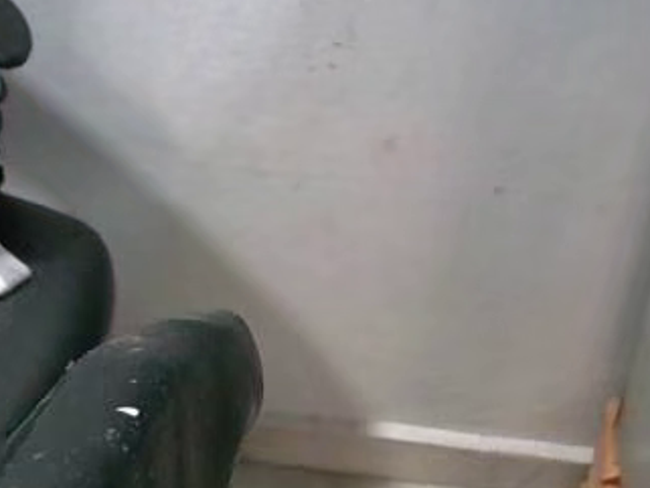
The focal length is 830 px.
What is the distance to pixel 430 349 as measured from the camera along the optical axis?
832mm

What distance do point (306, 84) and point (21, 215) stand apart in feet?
0.80

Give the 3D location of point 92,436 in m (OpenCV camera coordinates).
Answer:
(-0.019, 0.015, 0.067)

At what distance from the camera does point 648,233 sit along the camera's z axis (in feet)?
2.27

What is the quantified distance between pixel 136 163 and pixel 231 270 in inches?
5.42

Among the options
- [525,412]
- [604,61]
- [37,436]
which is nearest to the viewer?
[37,436]

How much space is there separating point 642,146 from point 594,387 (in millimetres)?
281

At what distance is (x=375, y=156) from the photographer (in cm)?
71.5

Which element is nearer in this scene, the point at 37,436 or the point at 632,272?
the point at 37,436

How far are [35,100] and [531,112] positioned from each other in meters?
0.43

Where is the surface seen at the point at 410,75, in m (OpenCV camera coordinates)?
(0.067, -0.133, 0.663)

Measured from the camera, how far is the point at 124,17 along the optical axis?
69.0cm

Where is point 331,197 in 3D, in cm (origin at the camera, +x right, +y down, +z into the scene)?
(0.4, -4.0, 75.0)

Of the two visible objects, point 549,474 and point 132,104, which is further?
point 549,474

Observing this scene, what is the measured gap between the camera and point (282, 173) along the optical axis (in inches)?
29.39

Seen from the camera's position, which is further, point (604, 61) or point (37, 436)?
point (604, 61)

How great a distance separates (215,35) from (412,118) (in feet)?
0.56

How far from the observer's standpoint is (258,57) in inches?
26.99

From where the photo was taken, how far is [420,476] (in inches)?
37.10

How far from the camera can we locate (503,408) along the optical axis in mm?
857

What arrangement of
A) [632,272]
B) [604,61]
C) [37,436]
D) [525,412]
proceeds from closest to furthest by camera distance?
[37,436]
[604,61]
[632,272]
[525,412]

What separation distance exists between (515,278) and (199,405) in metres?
0.70

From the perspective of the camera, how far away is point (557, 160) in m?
0.68
